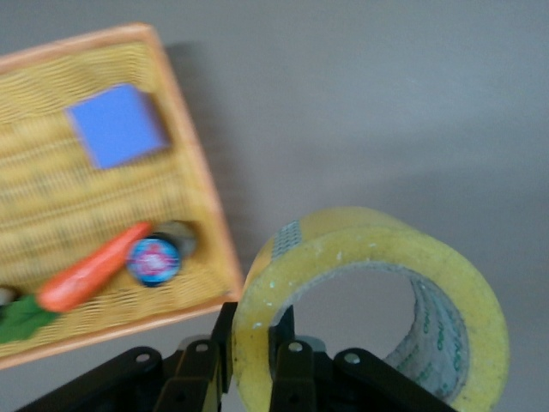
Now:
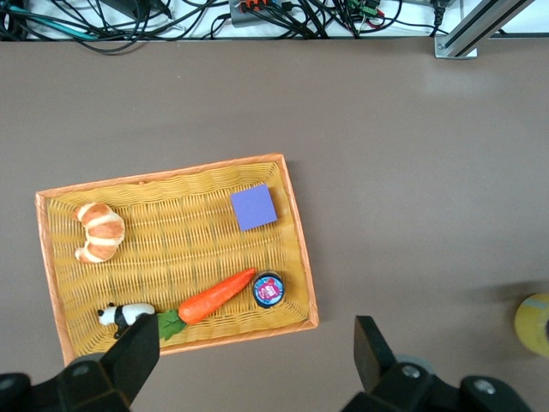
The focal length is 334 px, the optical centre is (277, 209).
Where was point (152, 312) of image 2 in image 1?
[5, 300]
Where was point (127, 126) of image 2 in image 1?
out of view
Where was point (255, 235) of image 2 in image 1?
[143, 171]
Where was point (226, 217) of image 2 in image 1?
hidden
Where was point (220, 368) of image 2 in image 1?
hidden
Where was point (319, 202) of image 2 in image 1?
[240, 109]
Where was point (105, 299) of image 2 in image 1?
out of view
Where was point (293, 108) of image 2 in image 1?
out of view
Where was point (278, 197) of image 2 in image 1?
[163, 107]
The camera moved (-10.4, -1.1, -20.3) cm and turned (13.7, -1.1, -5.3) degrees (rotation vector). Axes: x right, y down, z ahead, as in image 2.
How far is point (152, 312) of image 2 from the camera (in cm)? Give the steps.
Match in image 1: (5, 300)
Lens distortion: small
Without the rotation = (5, 300) rotated by (-13.7, 1.1, 5.3) degrees = (-20, 363)
Disparity in x = -20 - 152 = -172 px
Pixels from centre = -20 - 277 = -297 px
Depth = (focal length · move right - pixels from centre · move ahead) / disparity = (334 · (-10.4) - (-297) · (-20.3)) / (-172) = (-3473.6 - 6029.1) / (-172) = -9502.7 / (-172) = 55.2 cm
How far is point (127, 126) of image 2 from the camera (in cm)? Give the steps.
Match in image 1: out of view, so can't triangulate
Depth ≈ 58.7 cm
